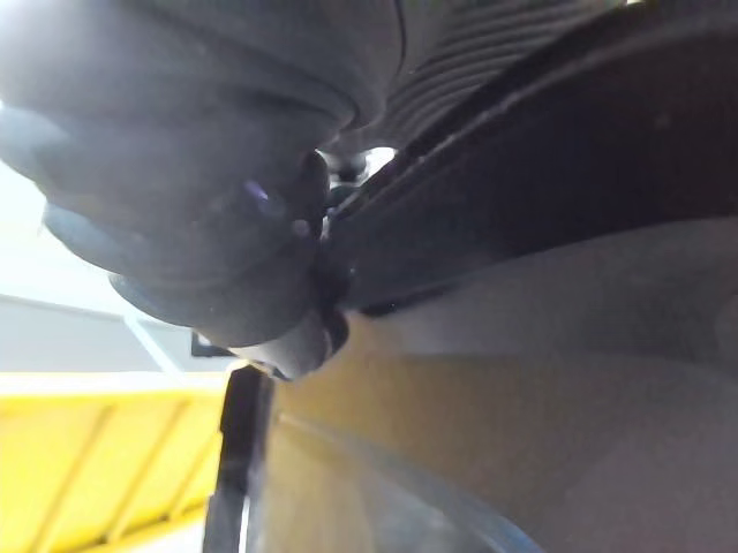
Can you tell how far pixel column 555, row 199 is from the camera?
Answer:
The distance from the camera to pixel column 555, row 199 comes out to 5.9 centimeters.
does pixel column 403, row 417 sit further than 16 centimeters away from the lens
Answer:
no
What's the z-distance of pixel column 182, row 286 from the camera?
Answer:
Along the camera's viewing axis, pixel column 182, row 286 is 7.1 centimeters out.
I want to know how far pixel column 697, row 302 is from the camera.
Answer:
Measured from the camera, pixel column 697, row 302 is 4.9 centimeters away.
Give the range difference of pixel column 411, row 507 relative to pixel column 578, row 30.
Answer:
Relative to the camera, pixel column 411, row 507 is deeper than pixel column 578, row 30 by 2.5 centimeters.
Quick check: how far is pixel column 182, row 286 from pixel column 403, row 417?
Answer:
The straight-line distance between pixel column 182, row 286 and pixel column 403, row 417 is 5.8 centimeters.
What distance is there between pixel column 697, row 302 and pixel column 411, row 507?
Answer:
The vector from pixel column 697, row 302 to pixel column 411, row 507 has a length of 6.5 centimeters.
